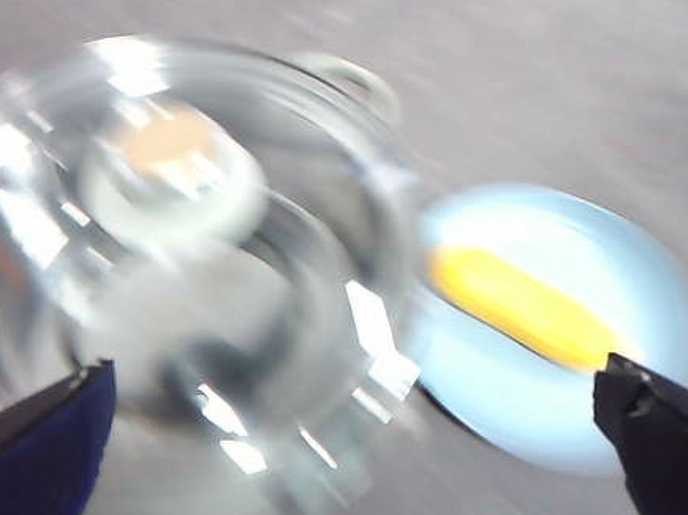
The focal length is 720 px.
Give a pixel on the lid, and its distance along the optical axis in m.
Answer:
[160, 236], 0.303 m

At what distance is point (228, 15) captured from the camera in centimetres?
60.8

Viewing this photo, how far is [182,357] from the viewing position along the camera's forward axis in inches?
16.17

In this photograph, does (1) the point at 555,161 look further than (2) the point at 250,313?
Yes

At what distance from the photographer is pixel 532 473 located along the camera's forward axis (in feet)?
0.290

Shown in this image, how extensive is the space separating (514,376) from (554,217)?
0.129m

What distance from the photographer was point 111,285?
0.414 m

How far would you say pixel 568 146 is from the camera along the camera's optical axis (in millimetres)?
571

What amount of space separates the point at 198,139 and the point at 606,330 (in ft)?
0.959

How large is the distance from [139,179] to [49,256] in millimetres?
119

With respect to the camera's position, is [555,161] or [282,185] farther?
[555,161]

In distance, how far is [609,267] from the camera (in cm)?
50.1

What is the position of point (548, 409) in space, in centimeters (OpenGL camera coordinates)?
(12.7, -9.5, -44.7)

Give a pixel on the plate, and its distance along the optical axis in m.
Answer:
[633, 313], 0.483 m

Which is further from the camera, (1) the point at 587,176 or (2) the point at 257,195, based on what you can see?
(1) the point at 587,176

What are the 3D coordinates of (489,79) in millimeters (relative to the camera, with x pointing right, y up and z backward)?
(123, 151, -601)

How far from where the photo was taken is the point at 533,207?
1.701 feet

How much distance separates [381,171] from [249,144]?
3.33 inches

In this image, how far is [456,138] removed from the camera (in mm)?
563
